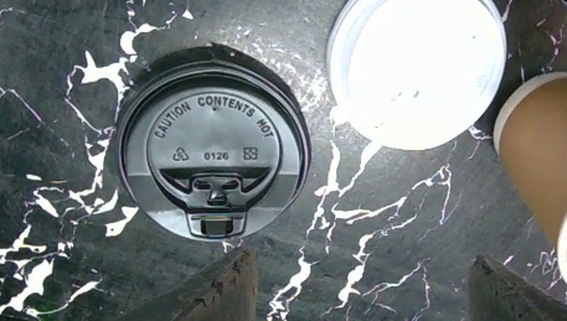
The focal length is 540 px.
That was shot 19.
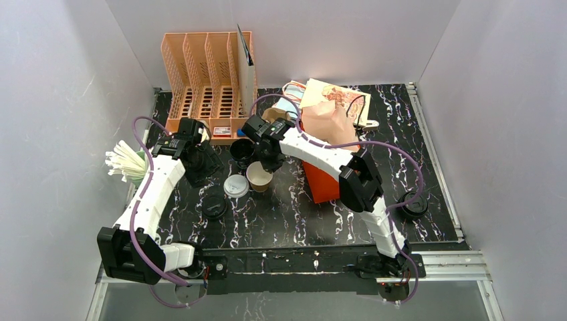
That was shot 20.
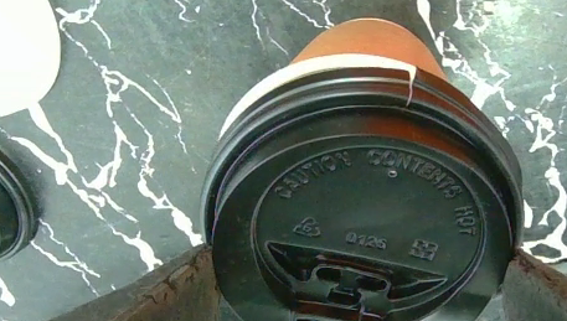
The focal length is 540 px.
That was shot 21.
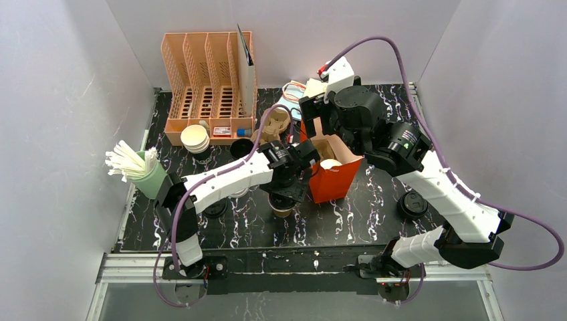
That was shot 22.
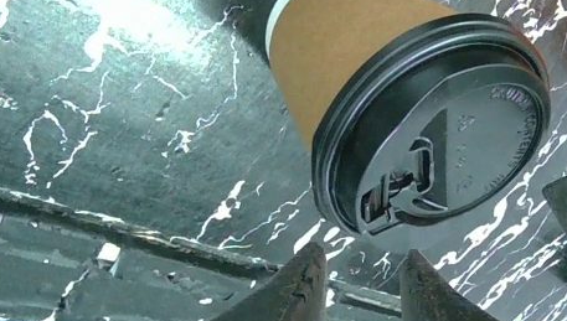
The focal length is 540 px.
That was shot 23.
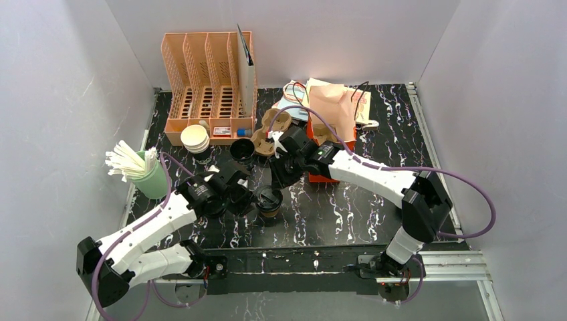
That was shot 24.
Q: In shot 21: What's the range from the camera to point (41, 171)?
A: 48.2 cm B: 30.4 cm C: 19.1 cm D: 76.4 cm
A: B: 30.4 cm
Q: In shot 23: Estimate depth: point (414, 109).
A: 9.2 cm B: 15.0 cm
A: B: 15.0 cm
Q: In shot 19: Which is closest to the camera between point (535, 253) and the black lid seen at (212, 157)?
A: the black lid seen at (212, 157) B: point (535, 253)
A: A: the black lid seen at (212, 157)
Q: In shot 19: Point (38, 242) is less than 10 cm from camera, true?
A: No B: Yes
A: A: No
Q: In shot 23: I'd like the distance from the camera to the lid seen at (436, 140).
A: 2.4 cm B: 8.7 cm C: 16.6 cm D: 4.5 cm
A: C: 16.6 cm
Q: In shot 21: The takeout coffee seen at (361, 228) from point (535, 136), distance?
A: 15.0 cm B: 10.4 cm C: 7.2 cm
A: A: 15.0 cm
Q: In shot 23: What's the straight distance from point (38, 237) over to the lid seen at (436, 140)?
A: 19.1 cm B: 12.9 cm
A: A: 19.1 cm
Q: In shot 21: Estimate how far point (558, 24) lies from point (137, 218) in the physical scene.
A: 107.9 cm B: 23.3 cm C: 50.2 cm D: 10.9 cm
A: B: 23.3 cm
